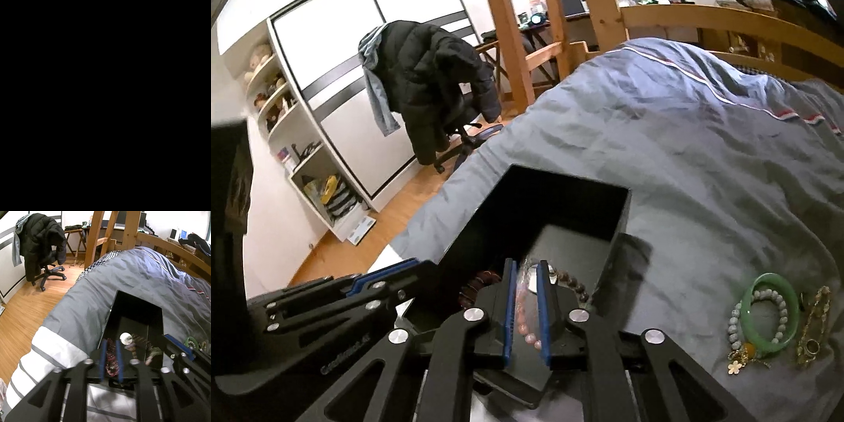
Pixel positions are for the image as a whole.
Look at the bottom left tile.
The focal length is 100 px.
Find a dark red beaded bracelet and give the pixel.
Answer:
[112, 360]

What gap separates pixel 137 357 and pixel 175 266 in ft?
2.37

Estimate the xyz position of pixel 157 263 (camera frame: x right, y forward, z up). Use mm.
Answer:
(241, 382, 254)

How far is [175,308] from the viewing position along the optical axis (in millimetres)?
277

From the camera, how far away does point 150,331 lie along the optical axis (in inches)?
9.05

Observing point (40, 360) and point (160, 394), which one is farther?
point (40, 360)

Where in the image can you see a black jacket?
(43, 243)

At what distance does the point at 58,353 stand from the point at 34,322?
98.7 cm

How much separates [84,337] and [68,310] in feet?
0.22

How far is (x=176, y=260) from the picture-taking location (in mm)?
1048

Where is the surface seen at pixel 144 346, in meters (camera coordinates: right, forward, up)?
(0.090, 0.214, -0.070)

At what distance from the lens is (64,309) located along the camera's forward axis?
0.665 ft

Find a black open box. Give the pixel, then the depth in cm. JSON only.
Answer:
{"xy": [138, 306], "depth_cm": 22.8}

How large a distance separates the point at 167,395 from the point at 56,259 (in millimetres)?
1409

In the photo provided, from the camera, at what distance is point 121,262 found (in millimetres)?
313

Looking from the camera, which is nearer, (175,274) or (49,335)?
(49,335)

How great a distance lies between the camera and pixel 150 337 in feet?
0.72

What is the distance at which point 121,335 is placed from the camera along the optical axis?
0.23 metres

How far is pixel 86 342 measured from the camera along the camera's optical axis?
0.615 ft

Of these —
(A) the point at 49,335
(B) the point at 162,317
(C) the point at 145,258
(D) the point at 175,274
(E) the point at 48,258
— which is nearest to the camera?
(A) the point at 49,335
